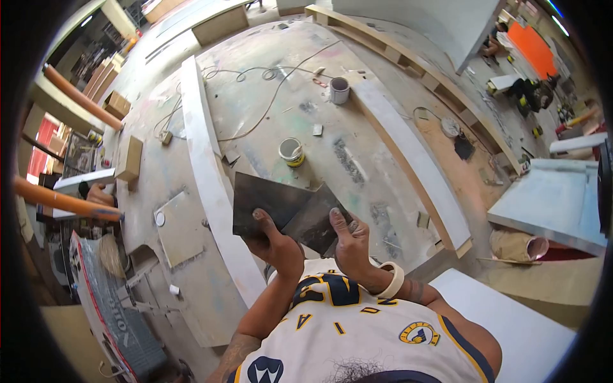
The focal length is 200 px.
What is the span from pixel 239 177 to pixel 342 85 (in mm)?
1350

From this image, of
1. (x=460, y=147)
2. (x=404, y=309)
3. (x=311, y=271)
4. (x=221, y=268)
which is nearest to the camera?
(x=404, y=309)

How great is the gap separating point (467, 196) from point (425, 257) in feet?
2.429

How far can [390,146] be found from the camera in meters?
1.395

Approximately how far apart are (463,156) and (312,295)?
188.5 cm

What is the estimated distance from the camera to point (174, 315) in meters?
1.205

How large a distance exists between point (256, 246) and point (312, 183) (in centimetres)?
115.1

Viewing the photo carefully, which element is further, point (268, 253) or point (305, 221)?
point (305, 221)

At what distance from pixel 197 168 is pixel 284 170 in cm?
65.4

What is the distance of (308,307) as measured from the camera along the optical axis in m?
0.313

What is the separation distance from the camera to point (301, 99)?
1581 mm

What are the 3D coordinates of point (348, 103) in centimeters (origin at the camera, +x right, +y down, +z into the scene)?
(28.2, -71.4, 150.8)

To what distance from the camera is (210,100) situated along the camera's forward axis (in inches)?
64.61

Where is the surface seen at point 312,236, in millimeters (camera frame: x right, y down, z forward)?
(-4, 83, 334)

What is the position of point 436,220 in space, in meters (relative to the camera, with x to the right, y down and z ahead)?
(0.909, 0.233, 1.240)

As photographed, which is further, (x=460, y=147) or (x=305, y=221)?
(x=460, y=147)

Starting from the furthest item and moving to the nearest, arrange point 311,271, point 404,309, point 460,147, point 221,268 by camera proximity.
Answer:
point 460,147 → point 221,268 → point 311,271 → point 404,309

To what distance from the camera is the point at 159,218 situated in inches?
55.07

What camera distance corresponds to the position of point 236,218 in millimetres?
285

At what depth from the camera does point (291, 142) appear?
1343 millimetres

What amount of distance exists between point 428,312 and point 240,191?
0.364 m

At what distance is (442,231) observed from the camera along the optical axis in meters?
1.214
